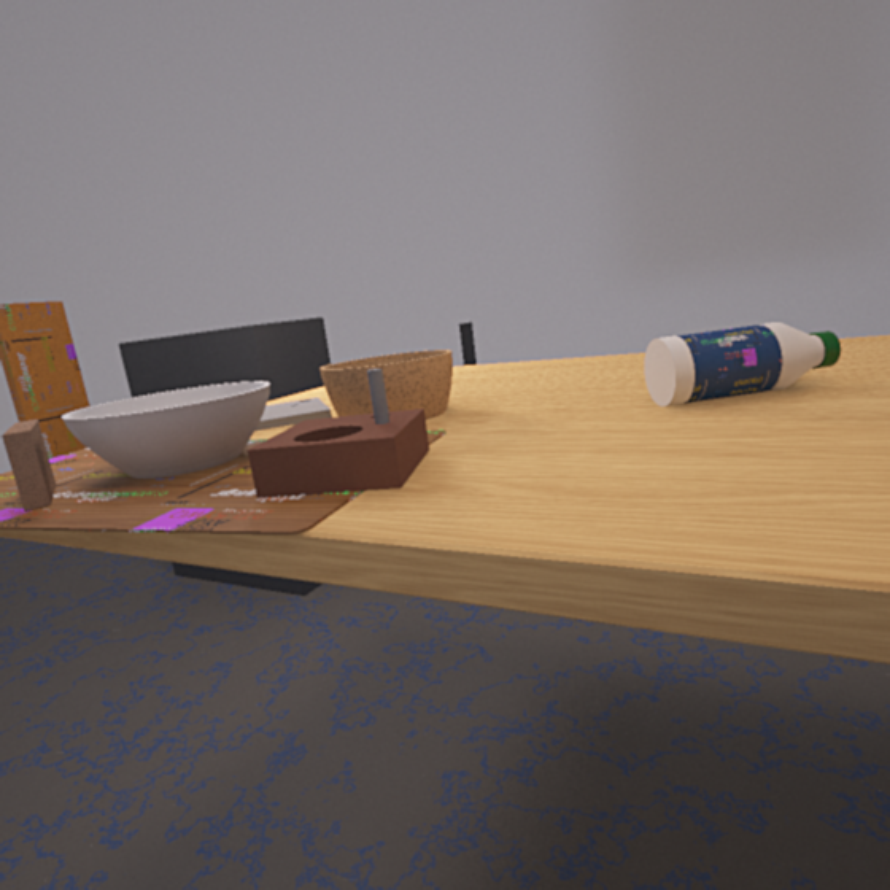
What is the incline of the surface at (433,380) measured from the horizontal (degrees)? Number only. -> 80
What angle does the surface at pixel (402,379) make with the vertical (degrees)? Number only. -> 7
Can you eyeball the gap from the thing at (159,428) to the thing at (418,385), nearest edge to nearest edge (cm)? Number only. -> 5.7
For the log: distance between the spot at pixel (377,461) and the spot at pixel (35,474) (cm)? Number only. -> 24.4
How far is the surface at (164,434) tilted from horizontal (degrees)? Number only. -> 62
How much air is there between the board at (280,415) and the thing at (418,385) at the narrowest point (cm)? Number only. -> 2.5
